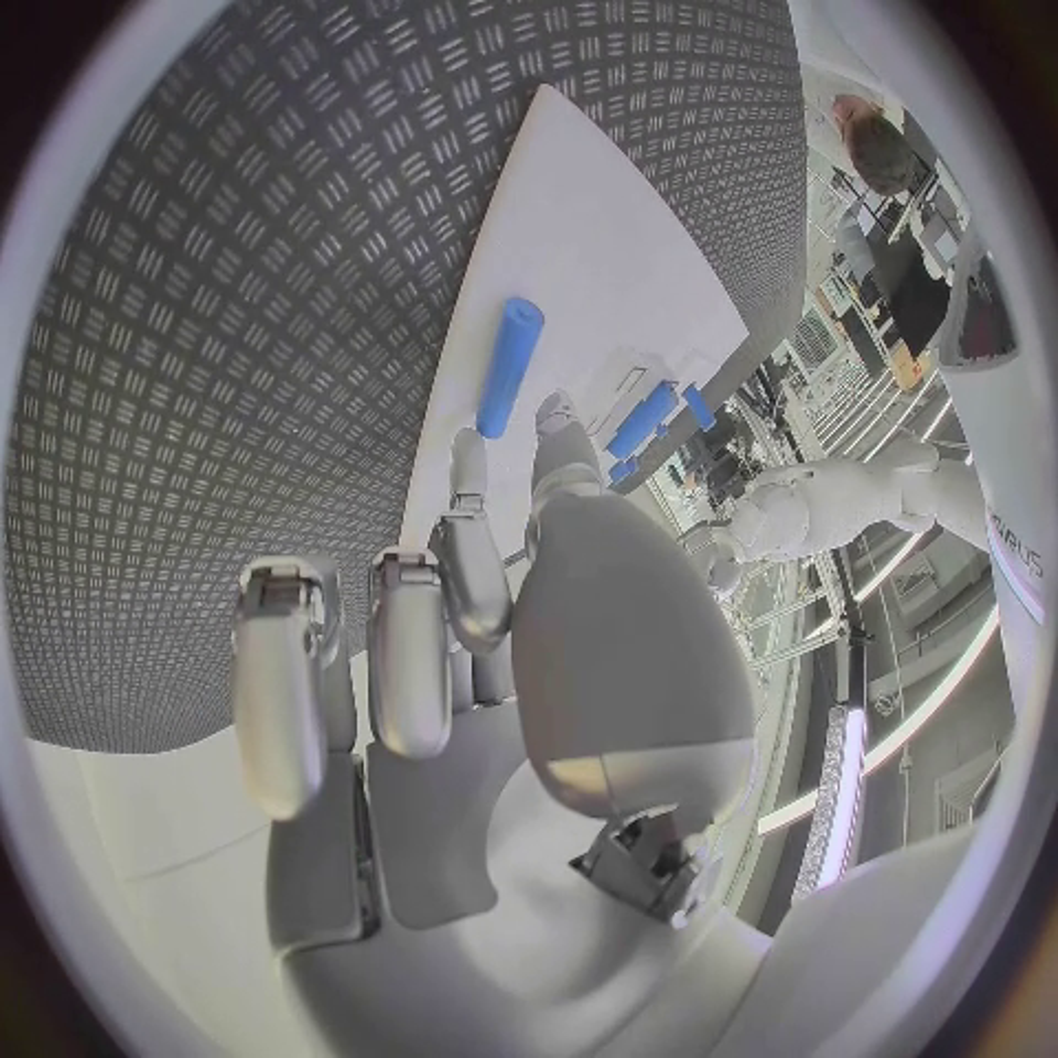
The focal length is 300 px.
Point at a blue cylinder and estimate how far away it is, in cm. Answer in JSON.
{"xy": [662, 397], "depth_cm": 18.4}
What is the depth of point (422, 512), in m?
0.186
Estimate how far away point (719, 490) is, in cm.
157.4
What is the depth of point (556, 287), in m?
0.103
